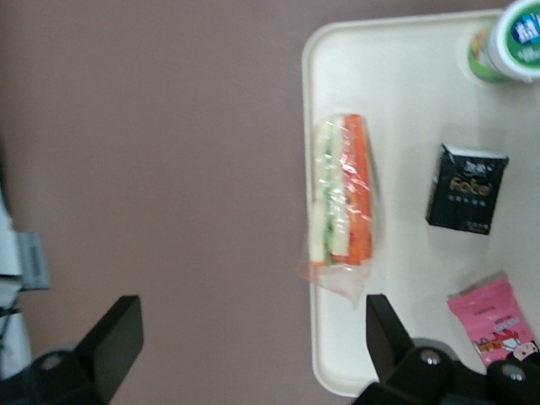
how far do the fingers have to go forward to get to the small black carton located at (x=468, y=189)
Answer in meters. 0.178 m
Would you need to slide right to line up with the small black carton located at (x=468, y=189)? Yes
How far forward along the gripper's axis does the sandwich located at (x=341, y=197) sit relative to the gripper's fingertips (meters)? 0.213 m
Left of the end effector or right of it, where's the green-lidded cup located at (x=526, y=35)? Right
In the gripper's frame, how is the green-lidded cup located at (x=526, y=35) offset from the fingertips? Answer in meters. Right by 0.174 m, up by 0.128 m, forward by 0.117 m
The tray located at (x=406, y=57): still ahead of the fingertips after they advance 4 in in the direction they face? Yes
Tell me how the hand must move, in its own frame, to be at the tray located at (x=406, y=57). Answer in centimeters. Right by 12.3 cm, up by 12.8 cm, forward by 21.2 cm
